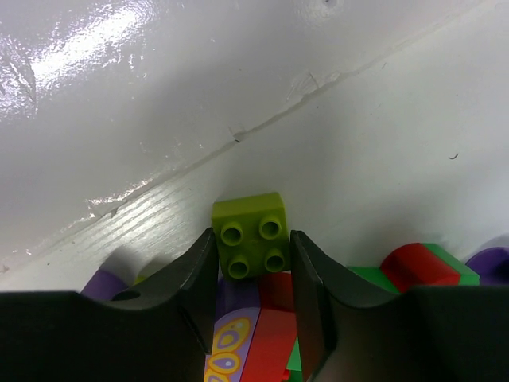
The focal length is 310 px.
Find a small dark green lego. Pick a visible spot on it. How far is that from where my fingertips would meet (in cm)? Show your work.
Where the fingertips would meet: at (254, 240), depth: about 14.9 cm
Small dark green lego: at (248, 224), depth: about 13.5 cm
Forward = object depth - fingertip depth = 13.5 - 14.9 = -1.4 cm
Right of the fingertips: about -0.2 cm
Down from the fingertips: about -0.9 cm
Straight-line distance = sqrt(forward^2 + right^2 + down^2) = sqrt((-1.4)^2 + (-0.2)^2 + (-0.9)^2) = 1.7 cm
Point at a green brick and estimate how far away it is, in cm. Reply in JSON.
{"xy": [469, 278], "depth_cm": 13.6}
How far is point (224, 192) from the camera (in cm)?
14.4
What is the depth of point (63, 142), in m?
0.127
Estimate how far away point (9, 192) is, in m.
0.131
